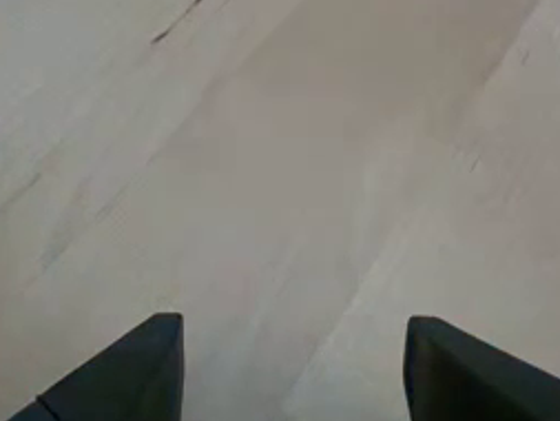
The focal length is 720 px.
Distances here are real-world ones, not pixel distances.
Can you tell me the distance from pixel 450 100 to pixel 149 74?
0.070 meters

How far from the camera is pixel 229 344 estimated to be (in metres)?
0.125

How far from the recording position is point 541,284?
14.5 cm

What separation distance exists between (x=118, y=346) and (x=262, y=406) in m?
0.038

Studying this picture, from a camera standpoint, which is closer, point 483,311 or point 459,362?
point 459,362

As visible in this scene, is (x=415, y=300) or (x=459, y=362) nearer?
(x=459, y=362)

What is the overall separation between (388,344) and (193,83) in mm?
72

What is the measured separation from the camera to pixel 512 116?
17.1 centimetres

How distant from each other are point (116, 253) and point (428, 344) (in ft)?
0.205

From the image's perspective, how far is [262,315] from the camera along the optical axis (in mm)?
130

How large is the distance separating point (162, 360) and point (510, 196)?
0.318ft

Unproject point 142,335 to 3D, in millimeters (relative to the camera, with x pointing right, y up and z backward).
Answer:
(-18, -17, -94)

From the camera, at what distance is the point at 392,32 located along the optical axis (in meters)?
0.182

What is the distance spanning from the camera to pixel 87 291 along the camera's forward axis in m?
0.125

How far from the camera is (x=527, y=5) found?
19.7 centimetres

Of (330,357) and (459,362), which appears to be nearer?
(459,362)

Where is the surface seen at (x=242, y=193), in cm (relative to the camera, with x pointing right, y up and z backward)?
(-0.8, 0.3, -14.5)

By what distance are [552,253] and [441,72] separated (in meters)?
0.052

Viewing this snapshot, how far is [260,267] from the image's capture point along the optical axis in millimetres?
136

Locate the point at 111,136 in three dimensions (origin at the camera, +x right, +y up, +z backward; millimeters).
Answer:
(-35, 15, -147)

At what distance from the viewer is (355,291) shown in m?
0.136
